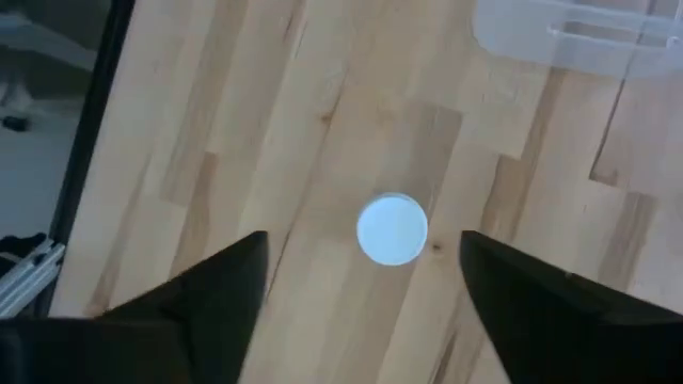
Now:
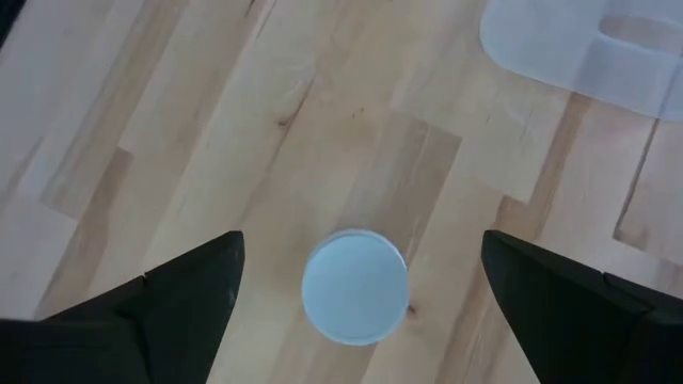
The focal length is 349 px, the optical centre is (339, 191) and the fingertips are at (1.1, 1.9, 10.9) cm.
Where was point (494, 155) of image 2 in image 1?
[491, 124]
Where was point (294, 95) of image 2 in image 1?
[330, 95]
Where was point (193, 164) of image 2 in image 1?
[263, 158]
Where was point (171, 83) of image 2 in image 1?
[237, 98]
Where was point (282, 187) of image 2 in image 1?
[331, 167]
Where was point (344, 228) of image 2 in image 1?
[380, 193]
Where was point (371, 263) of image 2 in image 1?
[403, 216]
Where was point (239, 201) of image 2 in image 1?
[300, 182]
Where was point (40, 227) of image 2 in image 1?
[161, 216]
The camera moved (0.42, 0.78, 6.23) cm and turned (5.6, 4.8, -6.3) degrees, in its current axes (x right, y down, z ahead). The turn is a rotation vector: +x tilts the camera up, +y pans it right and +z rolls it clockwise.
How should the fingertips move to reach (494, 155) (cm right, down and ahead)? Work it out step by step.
Same point in image 1: (491, 124)
Lens distortion: small
With the camera's turn undone = (491, 124) rotated by (-5.6, -4.8, 6.3) degrees = (460, 175)
Parallax in x = 460 - 494 = -34 px
Pixels from centre = 460 - 339 = 121 px
Depth = (focal length * move right - pixels from centre * move ahead) / parallax = (349 * 0.42 - 121 * 6.23) / (-34) = (146.58 - 753.83) / (-34) = -607.25 / (-34) = 17.9 cm
Right of the camera = (x - centre x) * depth / focal length = (494 - 339) * 17.9 / 349 = 7.9 cm
Down from the camera = (y - centre y) * depth / focal length = (155 - 191) * 17.9 / 349 = -1.8 cm
From the fingertips = (right, down, depth) - fingertips = (7.9, -1.8, 17.9) - (1.1, 1.9, 10.9) = (6.8, -3.7, 7.0) cm
Between the fingers? no
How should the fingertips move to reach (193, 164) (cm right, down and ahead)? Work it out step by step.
Same point in image 1: (263, 158)
Lens distortion: small
With the camera's turn undone = (263, 158) rotated by (-5.6, -4.8, 6.3) degrees = (235, 182)
Parallax in x = 235 - 193 = 42 px
Pixels from centre = 235 - 339 = -104 px
Depth = (focal length * move right - pixels from centre * move ahead) / parallax = (349 * 0.42 - (-104) * 6.23) / 42 = (146.58 - (-647.92)) / 42 = 794.5 / 42 = 18.9 cm
Right of the camera = (x - centre x) * depth / focal length = (193 - 339) * 18.9 / 349 = -7.9 cm
Down from the camera = (y - centre y) * depth / focal length = (164 - 191) * 18.9 / 349 = -1.5 cm
From the fingertips = (right, down, depth) - fingertips = (-7.9, -1.5, 18.9) - (1.1, 1.9, 10.9) = (-9.0, -3.4, 8.0) cm
Between the fingers? no
